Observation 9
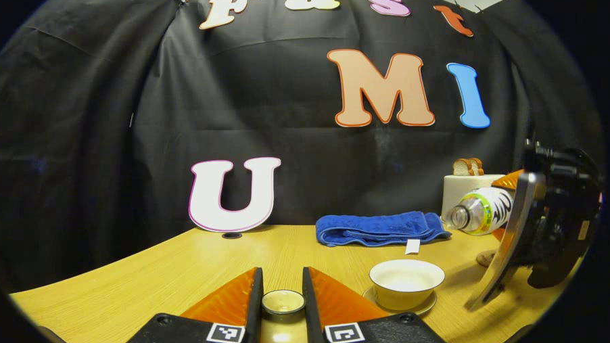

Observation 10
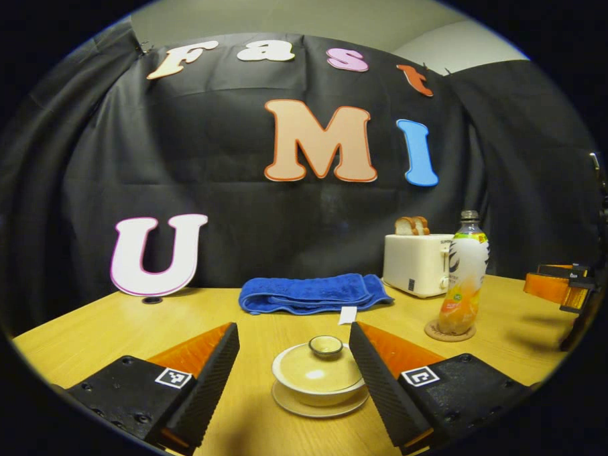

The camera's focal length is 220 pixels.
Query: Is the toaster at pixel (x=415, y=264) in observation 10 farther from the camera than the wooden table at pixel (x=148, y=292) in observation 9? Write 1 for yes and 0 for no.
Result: 1
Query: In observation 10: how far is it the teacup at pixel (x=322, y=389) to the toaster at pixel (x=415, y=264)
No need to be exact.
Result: 476 mm.
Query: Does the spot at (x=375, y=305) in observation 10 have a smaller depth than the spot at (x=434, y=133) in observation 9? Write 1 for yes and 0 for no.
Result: 1
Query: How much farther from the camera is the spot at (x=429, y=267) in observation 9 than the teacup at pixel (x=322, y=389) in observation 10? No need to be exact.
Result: 107 mm.
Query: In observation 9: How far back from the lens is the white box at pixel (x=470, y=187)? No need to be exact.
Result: 489 mm.
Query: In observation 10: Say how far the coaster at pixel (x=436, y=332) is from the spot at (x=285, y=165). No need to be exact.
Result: 623 mm.
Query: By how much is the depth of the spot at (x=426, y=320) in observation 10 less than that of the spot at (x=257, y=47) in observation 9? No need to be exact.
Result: 384 mm.
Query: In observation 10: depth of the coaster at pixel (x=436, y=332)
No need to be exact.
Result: 257 mm.
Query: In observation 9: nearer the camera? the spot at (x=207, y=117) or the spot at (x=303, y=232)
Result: The spot at (x=303, y=232).
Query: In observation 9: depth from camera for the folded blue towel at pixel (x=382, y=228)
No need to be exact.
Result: 529 mm.
